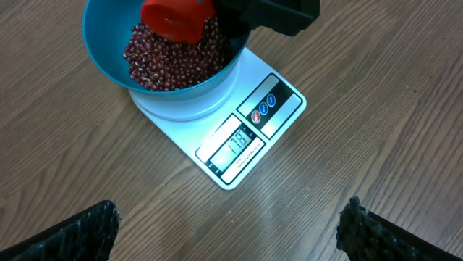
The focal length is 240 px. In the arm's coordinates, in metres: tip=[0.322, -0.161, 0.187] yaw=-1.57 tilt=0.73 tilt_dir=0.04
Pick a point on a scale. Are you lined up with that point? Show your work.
Scale: pixel (226, 125)
Where the gripper would land if it went straight down: (236, 202)
Offset right in the image ≈ -0.014 m
Offset up in the image ≈ 0.089 m
Image right, in the arm's axes = (cos(yaw), sin(yaw)) = (cos(-1.57), sin(-1.57)) = (0.001, -1.000)
Image up, in the arm's axes = (-sin(yaw), cos(yaw)) = (1.000, 0.001)
Move = offset right * image right + offset up * image up = -0.014 * (0.001, -1.000) + 0.089 * (1.000, 0.001) = (0.089, 0.014) m
New position = tip + move = (0.322, -0.161) + (0.089, 0.014) = (0.411, -0.147) m
Length of the move = sqrt(0.089^2 + 0.014^2) = 0.090 m
Lined up (within 0.02 m)? 0.090 >= 0.02, so no
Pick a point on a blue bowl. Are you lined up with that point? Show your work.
Blue bowl: pixel (111, 15)
Where the gripper would land if it went straight down: (236, 202)
Offset right in the image ≈ -0.142 m
Offset up in the image ≈ 0.200 m
Image right, in the arm's axes = (cos(yaw), sin(yaw)) = (cos(-1.57), sin(-1.57)) = (0.001, -1.000)
Image up, in the arm's axes = (-sin(yaw), cos(yaw)) = (1.000, 0.001)
Move = offset right * image right + offset up * image up = -0.142 * (0.001, -1.000) + 0.200 * (1.000, 0.001) = (0.200, 0.142) m
New position = tip + move = (0.322, -0.161) + (0.200, 0.142) = (0.522, -0.019) m
Length of the move = sqrt(0.200^2 + 0.142^2) = 0.245 m
Lined up (within 0.02 m)? 0.245 >= 0.02, so no
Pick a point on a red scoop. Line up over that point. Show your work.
Red scoop: pixel (182, 21)
Where the gripper would land if it went straight down: (236, 202)
Offset right in the image ≈ -0.054 m
Offset up in the image ≈ 0.172 m
Image right, in the arm's axes = (cos(yaw), sin(yaw)) = (cos(-1.57), sin(-1.57)) = (0.001, -1.000)
Image up, in the arm's axes = (-sin(yaw), cos(yaw)) = (1.000, 0.001)
Move = offset right * image right + offset up * image up = -0.054 * (0.001, -1.000) + 0.172 * (1.000, 0.001) = (0.172, 0.054) m
New position = tip + move = (0.322, -0.161) + (0.172, 0.054) = (0.494, -0.107) m
Length of the move = sqrt(0.172^2 + 0.054^2) = 0.180 m
Lined up before moving (within 0.02 m)? 0.180 >= 0.02, so no
